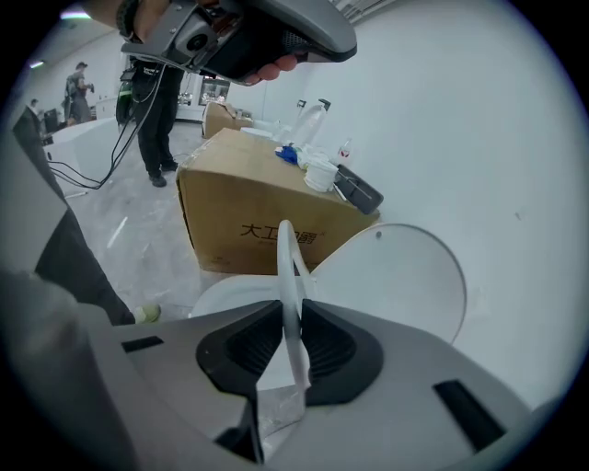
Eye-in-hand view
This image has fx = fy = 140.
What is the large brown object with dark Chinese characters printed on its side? It is a cardboard box.
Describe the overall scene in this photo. A wide-angle view from a gripper shows its dark jaws around a curved white piece in a bright indoor space with pale walls and floor. A cardboard box with various items on top stands ahead, and a rounded white panel leans up on the right. A hand holds a grey device at the top, and people are visible in the background on the left.
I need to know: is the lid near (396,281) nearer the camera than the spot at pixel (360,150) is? yes
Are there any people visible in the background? Yes, on the left side.
